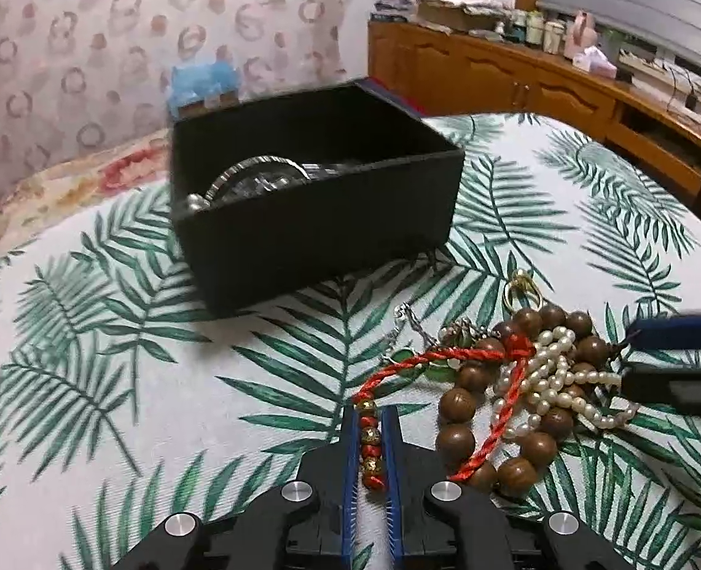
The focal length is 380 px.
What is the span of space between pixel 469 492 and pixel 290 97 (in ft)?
0.788

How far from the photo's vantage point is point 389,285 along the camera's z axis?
0.180 metres

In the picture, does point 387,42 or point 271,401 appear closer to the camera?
point 271,401

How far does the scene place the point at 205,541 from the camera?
62 mm

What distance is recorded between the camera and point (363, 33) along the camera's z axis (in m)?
1.901

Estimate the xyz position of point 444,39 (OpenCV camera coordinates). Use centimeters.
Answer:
(41.4, -116.0, 146.1)

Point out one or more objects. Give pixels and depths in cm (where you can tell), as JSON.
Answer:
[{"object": "black box", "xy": [322, 225], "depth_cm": 15.6}, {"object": "palm-leaf cloth", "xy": [63, 397], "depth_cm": 13.5}, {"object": "red beaded cord", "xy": [371, 447]}]

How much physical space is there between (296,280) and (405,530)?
0.123m

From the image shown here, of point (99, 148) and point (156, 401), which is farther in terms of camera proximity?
point (99, 148)

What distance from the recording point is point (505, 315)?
16.5 cm

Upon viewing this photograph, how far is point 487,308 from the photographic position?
0.168 metres

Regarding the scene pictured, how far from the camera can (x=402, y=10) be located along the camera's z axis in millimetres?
1645

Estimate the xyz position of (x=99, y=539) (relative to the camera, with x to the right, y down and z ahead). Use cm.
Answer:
(-9.6, 9.0, 9.2)

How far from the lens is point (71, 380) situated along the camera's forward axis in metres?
0.142

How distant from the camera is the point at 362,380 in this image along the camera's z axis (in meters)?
0.143

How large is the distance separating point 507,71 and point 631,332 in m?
1.509

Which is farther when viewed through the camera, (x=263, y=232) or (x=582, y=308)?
(x=582, y=308)

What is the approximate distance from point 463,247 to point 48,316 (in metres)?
0.245
